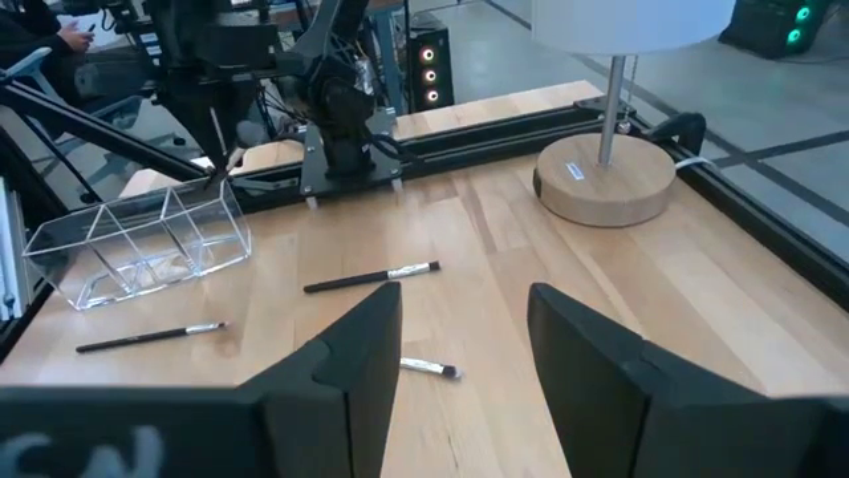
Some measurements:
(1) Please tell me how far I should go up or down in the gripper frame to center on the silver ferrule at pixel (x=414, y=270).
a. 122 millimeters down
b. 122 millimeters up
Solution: a.
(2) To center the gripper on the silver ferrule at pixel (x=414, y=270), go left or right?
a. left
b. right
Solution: a.
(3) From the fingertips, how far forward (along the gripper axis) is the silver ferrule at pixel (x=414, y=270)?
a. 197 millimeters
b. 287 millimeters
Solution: b.
